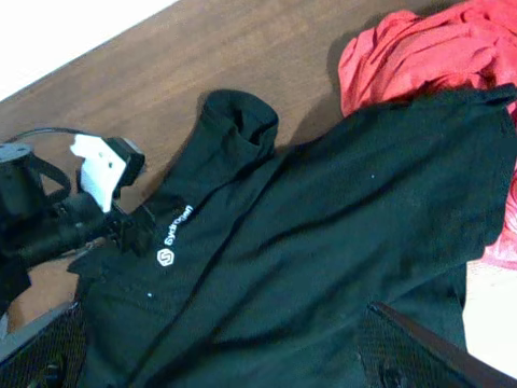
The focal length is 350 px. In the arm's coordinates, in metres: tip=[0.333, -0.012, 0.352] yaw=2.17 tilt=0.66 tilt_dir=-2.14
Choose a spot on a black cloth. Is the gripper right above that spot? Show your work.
Black cloth: at (333, 225)
Spot straight below the gripper: (303, 268)
Error right in the picture ≈ 0.035 m
Error up in the picture ≈ 0.048 m
Picture right, in the arm's axes = (cos(yaw), sin(yaw)) = (cos(2.17), sin(2.17)) = (-0.564, 0.826)
Picture up, in the arm's axes = (-sin(yaw), cos(yaw)) = (-0.826, -0.564)
Move = error right × picture right + error up × picture up = 0.035 × (-0.564, 0.826) + 0.048 × (-0.826, -0.564) = (-0.059, 0.002) m
Target = tip + move = (0.333, -0.012) + (-0.059, 0.002) = (0.274, -0.010) m
Distance to move = √((-0.059)² + 0.002²) = 0.059 m
Lined up (within 0.02 m)? 0.059 ≥ 0.02, so no
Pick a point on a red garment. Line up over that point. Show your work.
Red garment: at (490, 43)
Spot straight below the gripper: (303, 268)
Error right in the picture ≈ 0.205 m
Error up in the picture ≈ 0.239 m
Picture right, in the arm's axes = (cos(yaw), sin(yaw)) = (cos(2.17), sin(2.17)) = (-0.564, 0.826)
Picture up, in the arm's axes = (-sin(yaw), cos(yaw)) = (-0.826, -0.564)
Move = error right × picture right + error up × picture up = 0.205 × (-0.564, 0.826) + 0.239 × (-0.826, -0.564) = (-0.313, 0.035) m
Target = tip + move = (0.333, -0.012) + (-0.313, 0.035) = (0.020, 0.023) m
Distance to move = √((-0.313)² + 0.035²) = 0.315 m
Lined up before the move (within 0.02 m)? 0.315 ≥ 0.02, so no
